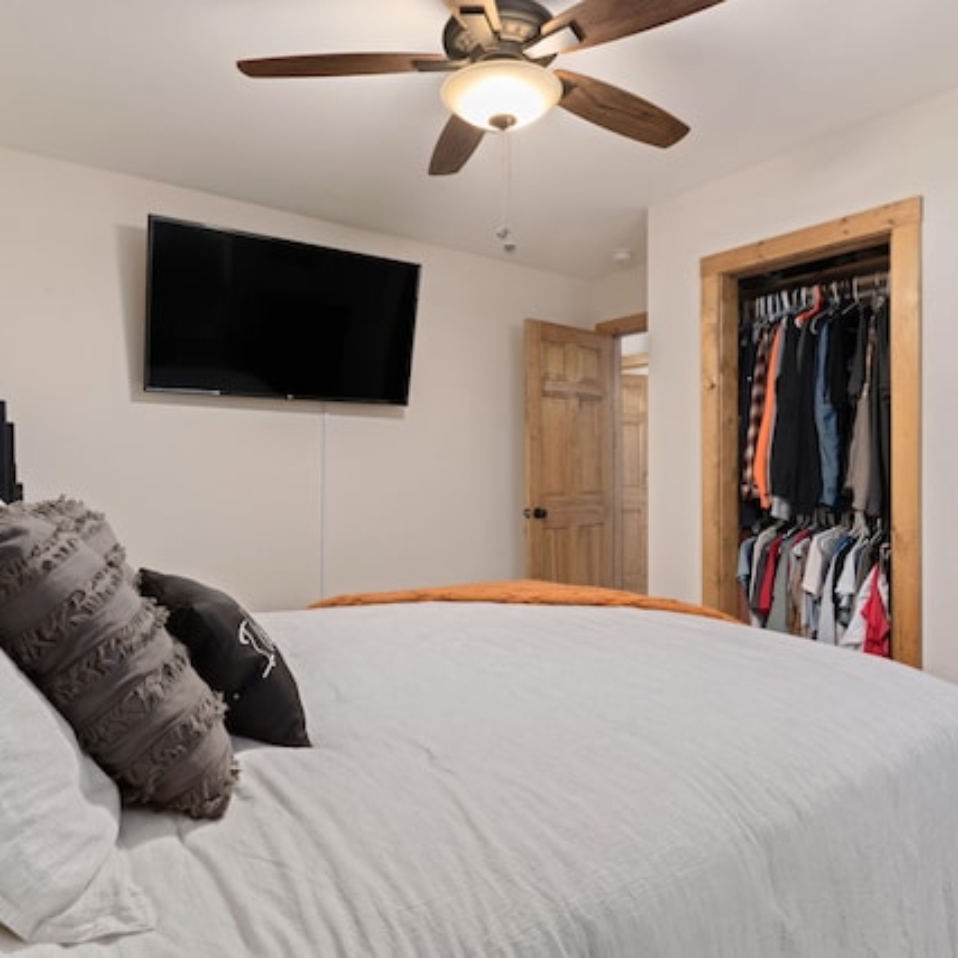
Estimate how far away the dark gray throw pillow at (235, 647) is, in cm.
108.7
